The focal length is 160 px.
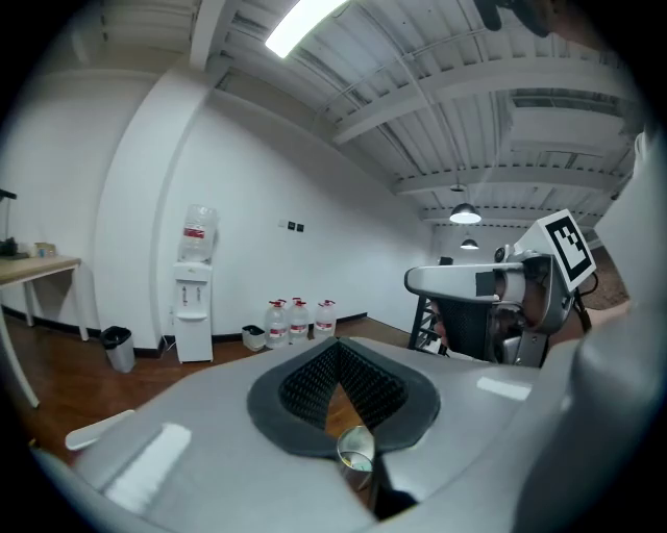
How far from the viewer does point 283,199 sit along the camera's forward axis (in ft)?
5.492

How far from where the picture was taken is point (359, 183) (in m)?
2.416

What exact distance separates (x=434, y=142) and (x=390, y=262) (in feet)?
7.883

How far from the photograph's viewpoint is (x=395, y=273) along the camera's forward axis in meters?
3.557

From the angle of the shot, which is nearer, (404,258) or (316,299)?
(316,299)

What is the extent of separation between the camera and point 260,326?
1638 millimetres

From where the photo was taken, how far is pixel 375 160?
2.565m

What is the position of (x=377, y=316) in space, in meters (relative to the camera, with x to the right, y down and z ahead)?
(0.973, 1.211, 3.295)

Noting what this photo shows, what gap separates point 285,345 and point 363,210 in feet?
7.514

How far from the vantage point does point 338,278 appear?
7.782ft

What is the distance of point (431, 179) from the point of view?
2523 mm

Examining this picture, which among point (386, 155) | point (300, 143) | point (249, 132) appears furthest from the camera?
point (386, 155)

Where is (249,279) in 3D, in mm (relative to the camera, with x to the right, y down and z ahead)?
(-879, 181, 1526)

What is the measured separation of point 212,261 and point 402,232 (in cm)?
370.8

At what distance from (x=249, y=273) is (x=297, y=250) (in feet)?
2.036

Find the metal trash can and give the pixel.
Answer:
(356, 450)

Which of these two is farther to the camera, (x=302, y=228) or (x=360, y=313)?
(x=360, y=313)

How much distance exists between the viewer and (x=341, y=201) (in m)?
2.231
